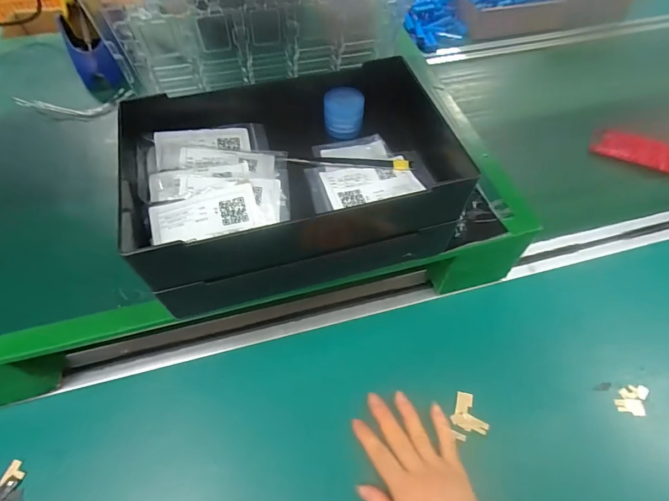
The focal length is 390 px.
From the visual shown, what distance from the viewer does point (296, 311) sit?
45.8 cm

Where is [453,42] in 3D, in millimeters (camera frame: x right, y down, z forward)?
(231, -405, 772)

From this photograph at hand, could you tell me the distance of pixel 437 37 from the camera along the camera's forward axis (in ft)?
2.49

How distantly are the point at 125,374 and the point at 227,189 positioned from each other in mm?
242

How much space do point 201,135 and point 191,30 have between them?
8.2 centimetres

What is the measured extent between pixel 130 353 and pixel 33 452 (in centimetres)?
11.7

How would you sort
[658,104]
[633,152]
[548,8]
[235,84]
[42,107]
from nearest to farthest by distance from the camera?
[235,84] < [42,107] < [633,152] < [658,104] < [548,8]

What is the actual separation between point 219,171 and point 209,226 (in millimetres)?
57

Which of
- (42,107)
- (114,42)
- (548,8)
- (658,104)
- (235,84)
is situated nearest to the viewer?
(114,42)

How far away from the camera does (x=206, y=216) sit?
0.998ft

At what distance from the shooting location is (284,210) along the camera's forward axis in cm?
32.0

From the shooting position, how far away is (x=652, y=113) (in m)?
0.67

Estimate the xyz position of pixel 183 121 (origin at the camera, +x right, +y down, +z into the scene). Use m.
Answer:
(-0.149, -0.128, 0.391)

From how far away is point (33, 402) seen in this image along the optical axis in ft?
1.30

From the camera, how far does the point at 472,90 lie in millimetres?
727

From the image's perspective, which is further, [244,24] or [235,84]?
[235,84]

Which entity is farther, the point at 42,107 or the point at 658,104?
the point at 658,104

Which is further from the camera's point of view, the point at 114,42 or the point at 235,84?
the point at 235,84

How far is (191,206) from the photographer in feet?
1.01

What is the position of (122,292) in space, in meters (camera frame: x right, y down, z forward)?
(-0.189, 0.037, 0.351)

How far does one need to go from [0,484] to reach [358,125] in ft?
1.55

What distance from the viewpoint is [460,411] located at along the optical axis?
0.41 meters

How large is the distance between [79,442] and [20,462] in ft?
0.18
